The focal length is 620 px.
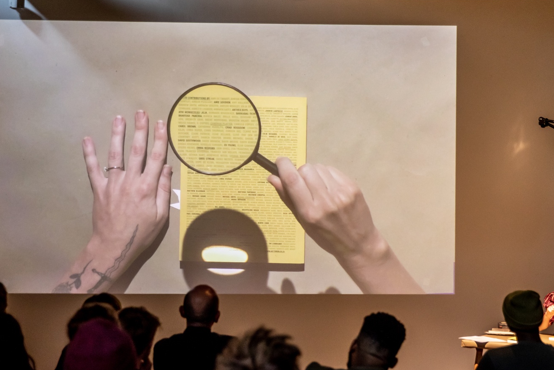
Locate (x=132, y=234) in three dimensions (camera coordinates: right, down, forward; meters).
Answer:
(-1.07, 0.37, 4.56)

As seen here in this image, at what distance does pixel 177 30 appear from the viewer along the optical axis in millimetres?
4638

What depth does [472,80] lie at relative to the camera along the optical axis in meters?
5.00

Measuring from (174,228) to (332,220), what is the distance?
1.17 m

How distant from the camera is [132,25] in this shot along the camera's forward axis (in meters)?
4.62

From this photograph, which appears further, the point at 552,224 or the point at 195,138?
the point at 552,224

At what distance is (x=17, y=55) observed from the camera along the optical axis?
4539 millimetres

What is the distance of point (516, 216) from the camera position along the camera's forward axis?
4988 mm

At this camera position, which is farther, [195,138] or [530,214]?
[530,214]

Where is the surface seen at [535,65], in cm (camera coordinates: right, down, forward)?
(205, -94, 499)

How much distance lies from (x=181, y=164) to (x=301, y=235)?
1033 mm

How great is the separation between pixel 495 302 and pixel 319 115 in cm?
205

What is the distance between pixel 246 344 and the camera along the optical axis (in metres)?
1.72

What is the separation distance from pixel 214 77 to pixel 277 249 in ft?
4.48

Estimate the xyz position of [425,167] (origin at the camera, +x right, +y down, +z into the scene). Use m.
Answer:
(1.11, -0.13, 4.70)

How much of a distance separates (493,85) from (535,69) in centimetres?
35

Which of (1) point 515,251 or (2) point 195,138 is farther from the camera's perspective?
(1) point 515,251

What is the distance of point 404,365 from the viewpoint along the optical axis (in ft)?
16.2

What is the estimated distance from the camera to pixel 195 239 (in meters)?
4.59

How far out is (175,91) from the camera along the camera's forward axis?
463 cm

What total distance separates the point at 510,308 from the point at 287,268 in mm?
2046
